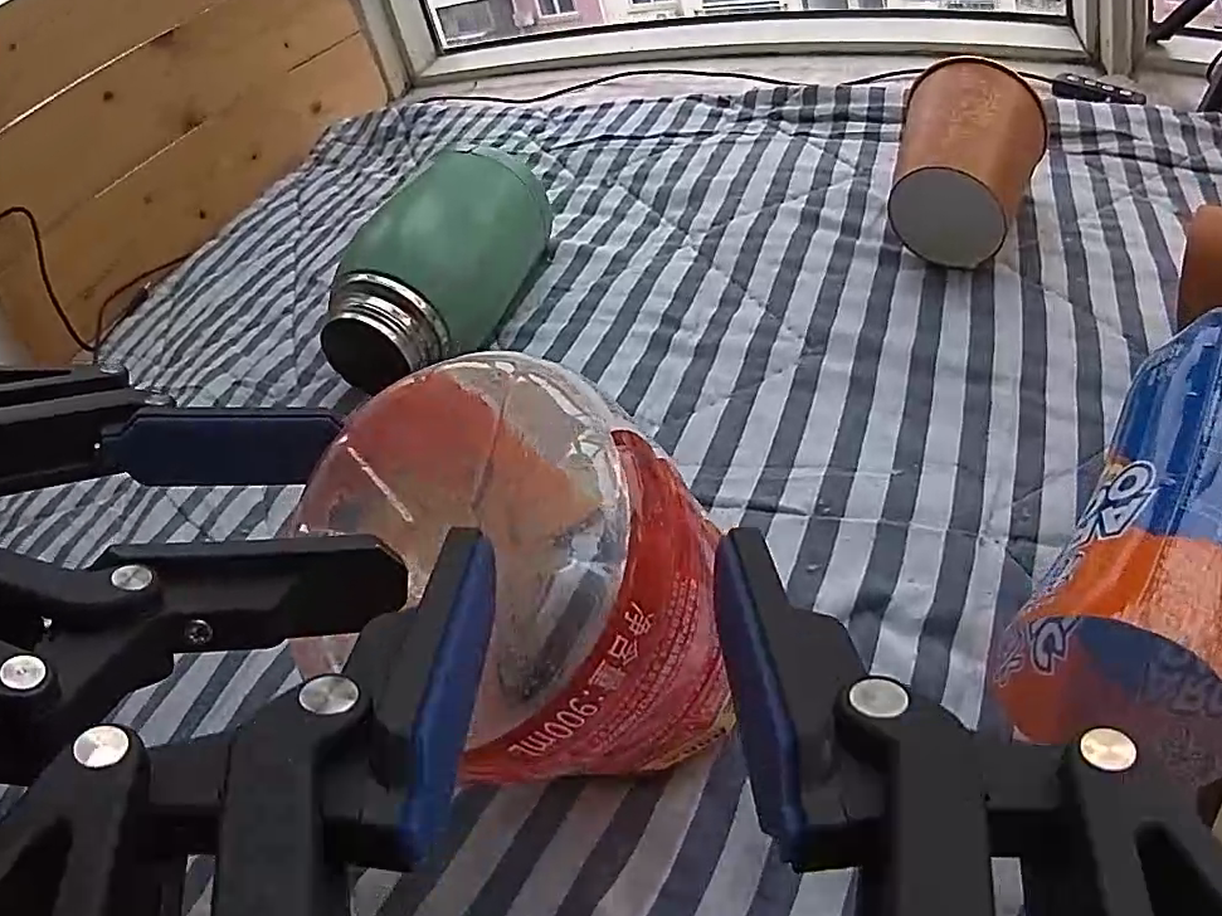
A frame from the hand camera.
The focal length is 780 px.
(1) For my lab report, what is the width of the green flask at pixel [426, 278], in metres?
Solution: 0.075 metres
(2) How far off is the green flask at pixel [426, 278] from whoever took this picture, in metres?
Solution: 0.315 metres
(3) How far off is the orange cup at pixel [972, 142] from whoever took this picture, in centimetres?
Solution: 29.0 centimetres
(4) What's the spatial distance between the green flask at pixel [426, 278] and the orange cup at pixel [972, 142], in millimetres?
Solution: 235 millimetres
